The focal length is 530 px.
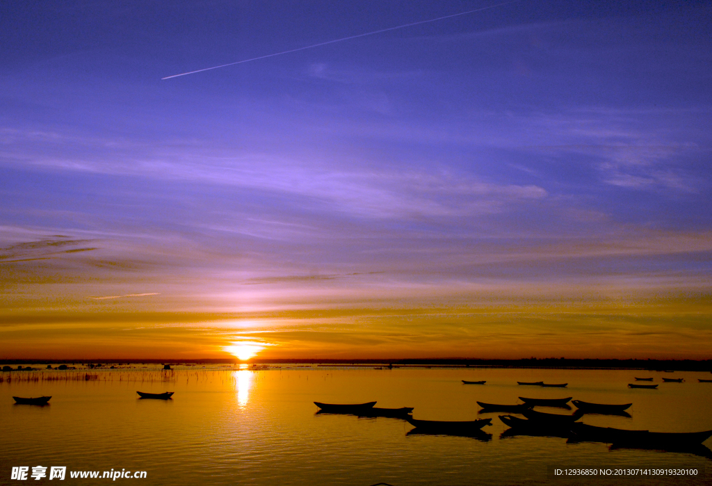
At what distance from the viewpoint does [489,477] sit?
25.1 m

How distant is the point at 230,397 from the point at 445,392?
92.9ft

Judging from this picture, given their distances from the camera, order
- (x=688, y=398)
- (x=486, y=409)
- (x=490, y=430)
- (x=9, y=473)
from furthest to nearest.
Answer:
(x=688, y=398) → (x=486, y=409) → (x=490, y=430) → (x=9, y=473)

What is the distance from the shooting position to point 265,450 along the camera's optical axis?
1201 inches

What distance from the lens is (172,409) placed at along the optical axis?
50.2 m

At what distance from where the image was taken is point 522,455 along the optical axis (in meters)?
30.1

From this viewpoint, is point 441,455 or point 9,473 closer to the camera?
point 9,473

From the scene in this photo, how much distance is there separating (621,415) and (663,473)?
24904 mm

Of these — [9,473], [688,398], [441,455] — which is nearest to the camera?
[9,473]

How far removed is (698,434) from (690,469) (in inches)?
210

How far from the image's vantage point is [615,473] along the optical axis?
87.1 ft

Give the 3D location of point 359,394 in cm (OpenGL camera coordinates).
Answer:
(49, -1937, -6788)

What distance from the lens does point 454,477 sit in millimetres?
24953

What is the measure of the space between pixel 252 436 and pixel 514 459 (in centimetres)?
1677

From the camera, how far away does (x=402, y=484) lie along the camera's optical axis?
2342cm

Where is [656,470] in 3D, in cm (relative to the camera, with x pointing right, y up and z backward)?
(1541, -1168, -2728)

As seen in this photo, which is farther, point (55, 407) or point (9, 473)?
point (55, 407)

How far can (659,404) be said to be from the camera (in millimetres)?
59438

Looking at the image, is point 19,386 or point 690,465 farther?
point 19,386

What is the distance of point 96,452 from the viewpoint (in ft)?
95.5

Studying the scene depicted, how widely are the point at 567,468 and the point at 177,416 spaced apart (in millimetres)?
31722

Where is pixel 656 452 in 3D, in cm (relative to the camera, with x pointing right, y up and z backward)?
(1775, -1239, -3134)

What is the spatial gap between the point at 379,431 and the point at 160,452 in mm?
15692
